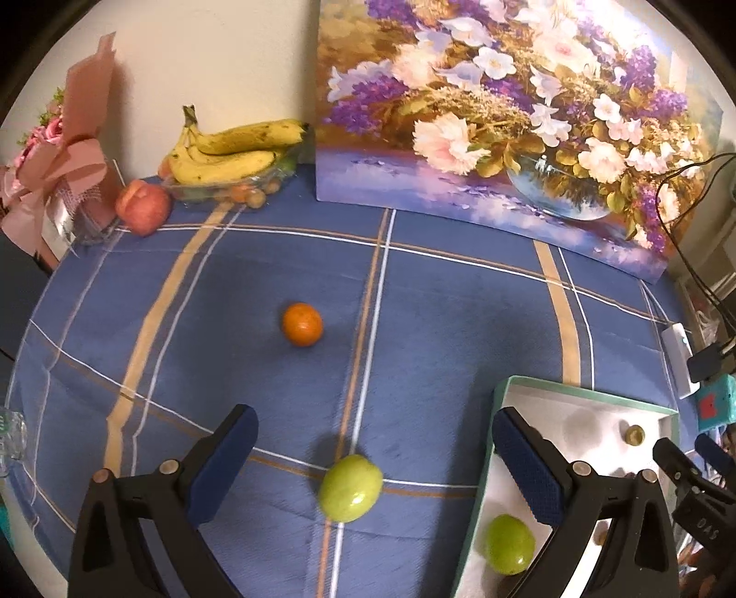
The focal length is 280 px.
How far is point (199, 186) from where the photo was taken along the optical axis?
280mm

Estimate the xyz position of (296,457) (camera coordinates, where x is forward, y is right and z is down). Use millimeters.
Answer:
(193, -57, 102)

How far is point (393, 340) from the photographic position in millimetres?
241

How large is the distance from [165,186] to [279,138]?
0.180m

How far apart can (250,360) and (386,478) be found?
14.8 cm

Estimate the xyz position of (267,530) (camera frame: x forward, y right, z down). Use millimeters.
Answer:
(161, -80, 157)

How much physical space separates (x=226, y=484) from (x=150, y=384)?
0.213 metres

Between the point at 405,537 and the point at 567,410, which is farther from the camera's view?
the point at 567,410

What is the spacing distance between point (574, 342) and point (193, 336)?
1.266ft

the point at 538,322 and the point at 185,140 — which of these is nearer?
the point at 538,322

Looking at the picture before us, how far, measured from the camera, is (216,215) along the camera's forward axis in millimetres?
320

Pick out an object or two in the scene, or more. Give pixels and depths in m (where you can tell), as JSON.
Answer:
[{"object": "green fruit", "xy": [509, 544], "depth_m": 0.134}, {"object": "pink bouquet", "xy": [60, 166]}, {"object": "orange", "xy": [301, 323], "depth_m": 0.219}, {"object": "flower painting", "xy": [506, 124], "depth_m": 0.224}, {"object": "red apple", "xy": [143, 207], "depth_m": 0.269}]

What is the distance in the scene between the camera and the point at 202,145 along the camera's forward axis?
0.282 metres

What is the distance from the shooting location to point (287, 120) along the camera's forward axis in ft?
0.916

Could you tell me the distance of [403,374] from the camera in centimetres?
22.8

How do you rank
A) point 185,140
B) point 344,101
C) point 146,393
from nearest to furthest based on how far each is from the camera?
point 146,393 → point 344,101 → point 185,140

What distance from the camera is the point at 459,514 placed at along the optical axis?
174mm

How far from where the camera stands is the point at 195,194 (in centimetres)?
30.3
